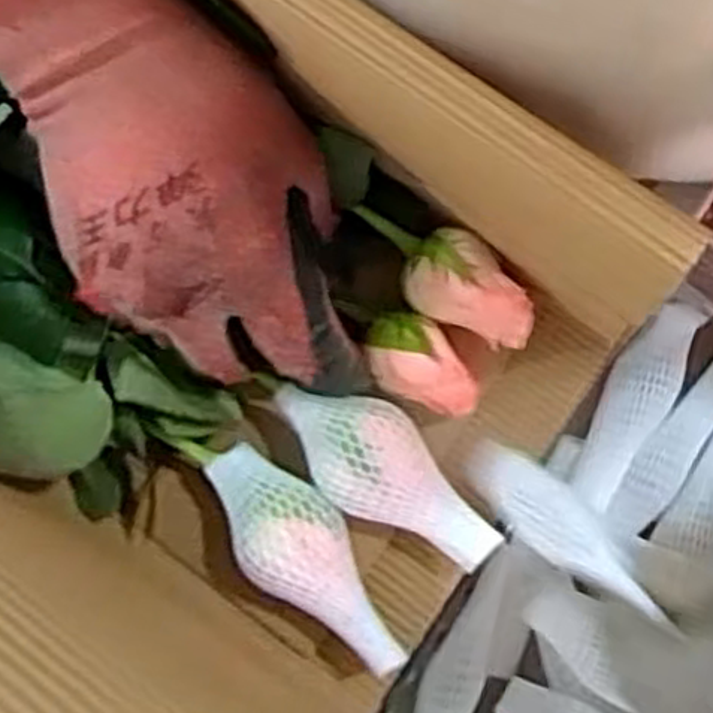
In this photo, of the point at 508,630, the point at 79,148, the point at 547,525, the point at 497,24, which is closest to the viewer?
the point at 497,24

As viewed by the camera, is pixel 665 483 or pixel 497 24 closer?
pixel 497 24

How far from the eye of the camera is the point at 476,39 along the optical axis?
26.0 centimetres

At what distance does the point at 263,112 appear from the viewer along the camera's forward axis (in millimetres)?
303

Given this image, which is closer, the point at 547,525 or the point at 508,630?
the point at 547,525

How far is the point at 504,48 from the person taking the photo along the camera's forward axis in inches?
10.20

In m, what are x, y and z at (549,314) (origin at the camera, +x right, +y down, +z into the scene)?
(0.067, -0.014, 0.355)

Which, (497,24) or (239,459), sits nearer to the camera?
(497,24)

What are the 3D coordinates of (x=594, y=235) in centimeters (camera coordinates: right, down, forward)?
(6.5, -3.3, 27.4)

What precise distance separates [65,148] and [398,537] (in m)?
0.16

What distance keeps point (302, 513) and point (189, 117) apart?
0.413 ft

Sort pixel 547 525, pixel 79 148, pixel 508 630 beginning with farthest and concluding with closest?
pixel 508 630 → pixel 547 525 → pixel 79 148

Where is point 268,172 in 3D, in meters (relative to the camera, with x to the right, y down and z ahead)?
(-0.025, -0.053, 0.297)

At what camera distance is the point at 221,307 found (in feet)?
0.98

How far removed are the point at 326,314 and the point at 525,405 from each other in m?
0.08

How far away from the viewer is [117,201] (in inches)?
11.70

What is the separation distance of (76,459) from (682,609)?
7.15 inches

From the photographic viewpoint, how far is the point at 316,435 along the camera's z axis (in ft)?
1.11

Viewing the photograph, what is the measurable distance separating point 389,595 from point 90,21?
201 mm

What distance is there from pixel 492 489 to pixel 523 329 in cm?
5.2

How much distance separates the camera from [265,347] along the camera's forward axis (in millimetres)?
311

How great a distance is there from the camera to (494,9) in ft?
0.80

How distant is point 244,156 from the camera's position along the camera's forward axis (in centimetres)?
29.3
